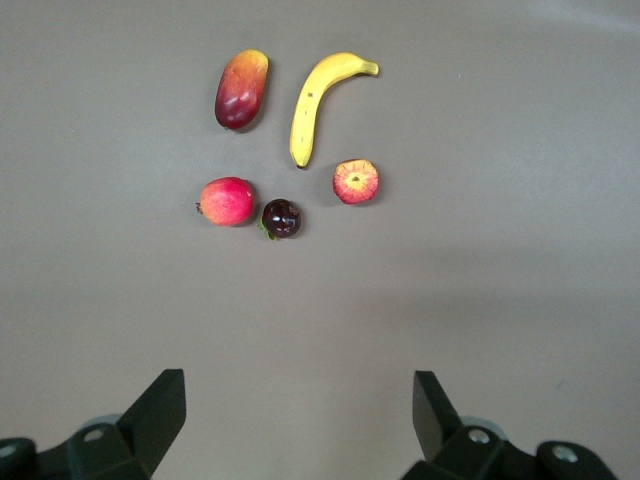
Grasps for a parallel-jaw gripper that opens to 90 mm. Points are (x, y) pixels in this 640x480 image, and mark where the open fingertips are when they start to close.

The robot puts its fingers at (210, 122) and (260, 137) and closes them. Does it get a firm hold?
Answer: No

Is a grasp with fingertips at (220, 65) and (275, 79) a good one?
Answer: Yes

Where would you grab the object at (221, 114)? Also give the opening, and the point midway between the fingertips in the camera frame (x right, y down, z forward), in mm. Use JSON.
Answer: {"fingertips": [[220, 72], [271, 93]], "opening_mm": 84, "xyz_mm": [-118, -246, 589]}

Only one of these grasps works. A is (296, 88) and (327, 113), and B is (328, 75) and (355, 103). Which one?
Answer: A

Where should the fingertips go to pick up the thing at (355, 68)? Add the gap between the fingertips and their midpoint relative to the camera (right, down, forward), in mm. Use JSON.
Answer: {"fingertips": [[298, 88], [327, 110]], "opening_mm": 57, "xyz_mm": [-16, -225, 601]}

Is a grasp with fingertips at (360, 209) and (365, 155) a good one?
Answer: Yes

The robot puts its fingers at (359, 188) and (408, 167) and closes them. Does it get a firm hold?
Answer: No

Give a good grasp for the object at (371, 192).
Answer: [[330, 166], [378, 200]]

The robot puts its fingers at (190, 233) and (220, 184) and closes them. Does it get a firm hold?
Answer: No

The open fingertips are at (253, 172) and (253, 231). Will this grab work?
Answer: No

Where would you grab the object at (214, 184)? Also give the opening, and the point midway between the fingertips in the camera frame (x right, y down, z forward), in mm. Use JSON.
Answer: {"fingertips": [[228, 172], [229, 230]], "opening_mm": 90, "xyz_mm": [-145, -66, 598]}

